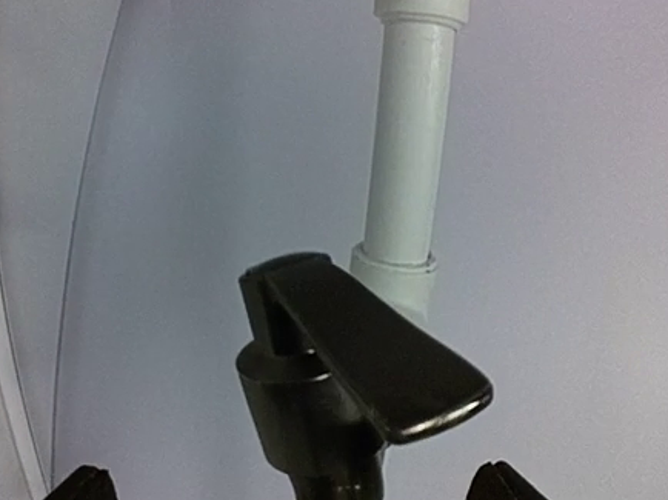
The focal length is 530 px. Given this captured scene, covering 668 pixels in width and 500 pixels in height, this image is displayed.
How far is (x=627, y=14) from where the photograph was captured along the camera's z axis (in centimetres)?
65.2

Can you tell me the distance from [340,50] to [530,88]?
10.11 inches

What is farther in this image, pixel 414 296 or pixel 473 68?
pixel 473 68

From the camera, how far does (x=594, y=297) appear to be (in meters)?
0.636

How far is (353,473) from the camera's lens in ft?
0.355

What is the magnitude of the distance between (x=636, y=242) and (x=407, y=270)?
0.586m

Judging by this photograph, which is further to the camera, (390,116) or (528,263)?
(528,263)

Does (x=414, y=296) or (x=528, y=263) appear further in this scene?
(x=528, y=263)

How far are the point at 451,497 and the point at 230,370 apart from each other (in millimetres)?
331

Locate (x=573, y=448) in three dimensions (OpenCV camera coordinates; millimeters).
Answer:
(321, 265, 627)

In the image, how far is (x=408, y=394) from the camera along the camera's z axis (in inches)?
3.03

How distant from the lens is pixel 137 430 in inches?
25.07

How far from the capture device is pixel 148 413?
0.637 meters

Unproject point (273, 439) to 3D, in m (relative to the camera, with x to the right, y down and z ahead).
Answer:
(-0.013, 0.041, 0.109)

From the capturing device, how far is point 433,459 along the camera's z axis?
0.628 m

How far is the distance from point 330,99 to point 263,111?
0.086 meters

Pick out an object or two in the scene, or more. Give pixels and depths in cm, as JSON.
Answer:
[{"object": "dark faucet", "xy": [354, 359], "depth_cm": 8.5}]

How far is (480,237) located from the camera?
0.641 m
